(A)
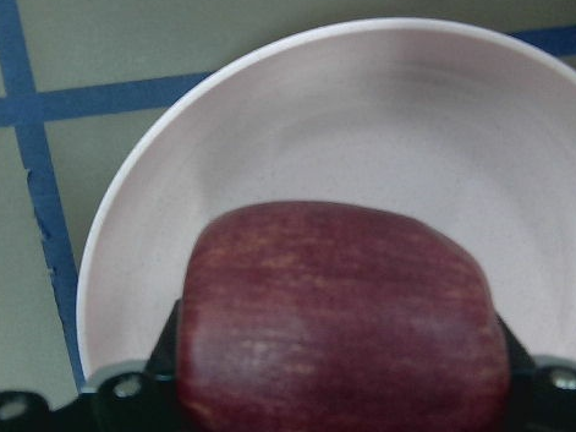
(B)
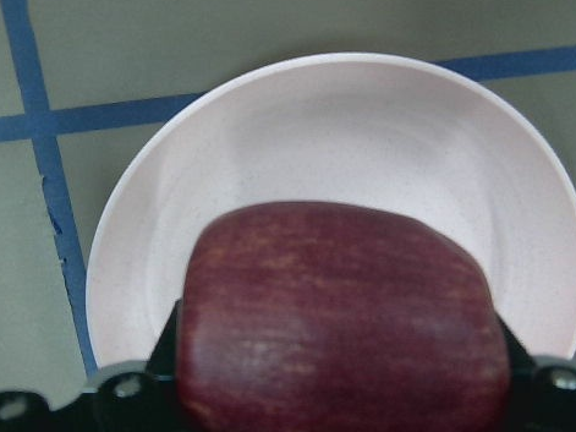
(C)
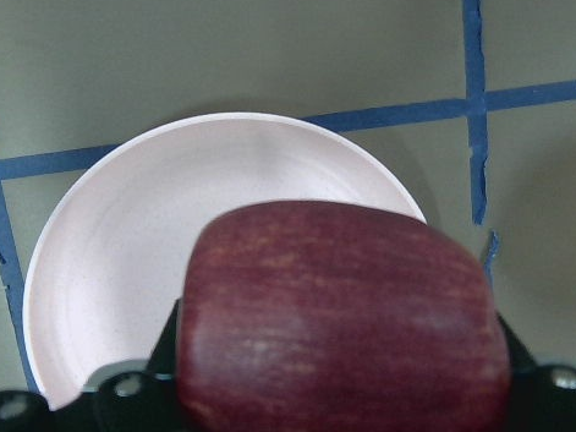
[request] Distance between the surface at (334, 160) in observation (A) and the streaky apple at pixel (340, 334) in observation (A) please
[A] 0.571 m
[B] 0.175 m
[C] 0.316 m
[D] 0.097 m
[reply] [D]
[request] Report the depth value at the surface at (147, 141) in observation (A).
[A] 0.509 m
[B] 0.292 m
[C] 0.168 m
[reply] [C]
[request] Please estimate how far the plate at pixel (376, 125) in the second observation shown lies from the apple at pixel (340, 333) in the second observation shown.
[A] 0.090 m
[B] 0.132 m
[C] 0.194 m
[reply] [B]
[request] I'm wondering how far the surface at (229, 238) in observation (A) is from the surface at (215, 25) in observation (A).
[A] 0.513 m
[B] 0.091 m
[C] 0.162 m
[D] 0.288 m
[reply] [B]
